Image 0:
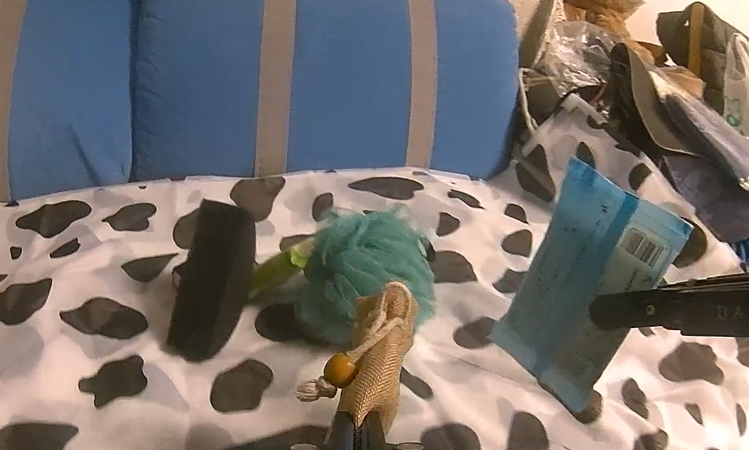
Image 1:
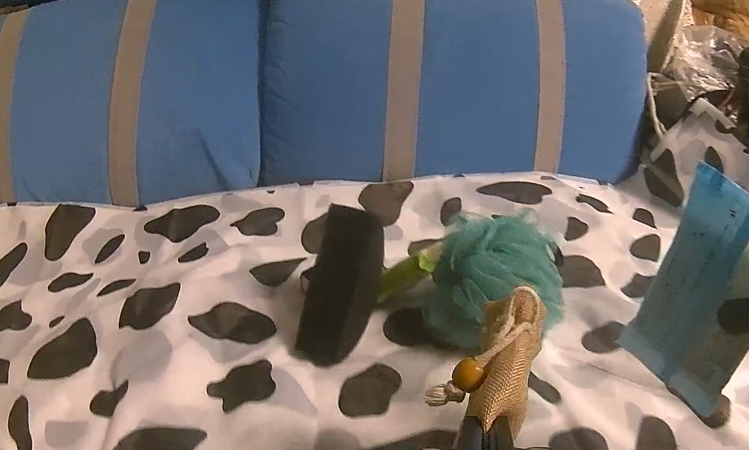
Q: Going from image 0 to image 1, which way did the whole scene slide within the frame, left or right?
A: right
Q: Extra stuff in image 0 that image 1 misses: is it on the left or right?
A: right
